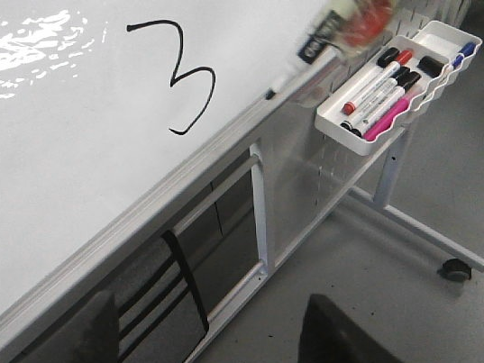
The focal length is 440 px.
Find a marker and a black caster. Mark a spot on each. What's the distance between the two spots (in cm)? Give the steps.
Marker: pixel (405, 56), depth ≈ 60.7 cm
Black caster: pixel (455, 270), depth ≈ 110.6 cm
Difference across the image ≈ 50.3 cm
Depth difference = 110.6 − 60.7 = 49.9 cm
Distance = √(difference across the image² + depth difference²) = √(50.3² + 49.9²) = 70.9 cm
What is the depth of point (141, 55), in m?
0.324
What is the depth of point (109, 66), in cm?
31.3
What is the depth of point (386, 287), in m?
1.138
